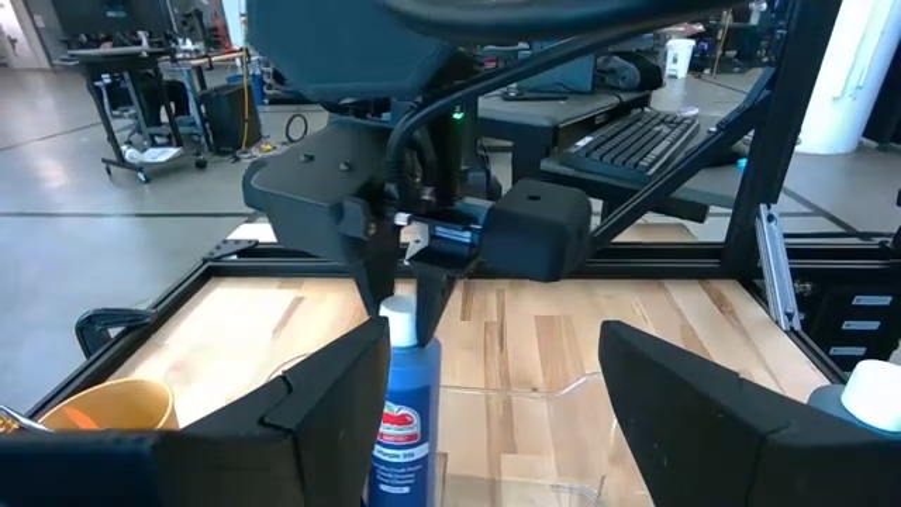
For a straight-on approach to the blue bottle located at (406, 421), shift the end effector 4.0cm left and 13.0cm down.
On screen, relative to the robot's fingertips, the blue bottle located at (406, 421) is lower.
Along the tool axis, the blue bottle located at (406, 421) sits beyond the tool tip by 12.6cm.
